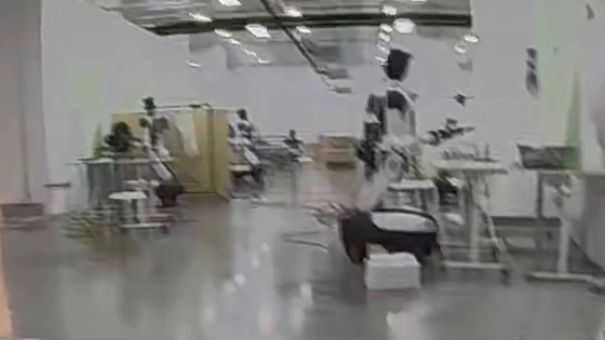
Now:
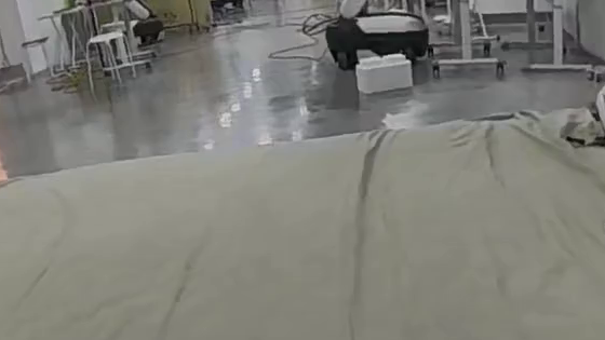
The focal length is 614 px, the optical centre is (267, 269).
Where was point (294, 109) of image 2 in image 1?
[299, 293]
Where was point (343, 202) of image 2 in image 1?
out of view
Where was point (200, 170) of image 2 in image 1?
out of view
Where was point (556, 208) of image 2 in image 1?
out of view
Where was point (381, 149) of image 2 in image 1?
out of view
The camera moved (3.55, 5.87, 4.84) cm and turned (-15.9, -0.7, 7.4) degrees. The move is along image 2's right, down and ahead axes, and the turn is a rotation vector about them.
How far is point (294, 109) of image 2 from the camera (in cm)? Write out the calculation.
In image 1: (299, 293)
Lens distortion: small
Without the rotation = (299, 293) rotated by (15.9, 0.7, -7.4) degrees = (299, 115)
Parallax in y = 115 - 109 = 6 px, too small to triangulate
Estimated depth ≈ 352.3 cm
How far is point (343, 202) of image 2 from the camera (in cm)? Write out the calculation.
In image 1: out of view, so can't triangulate
Estimated depth ≈ 87.6 cm
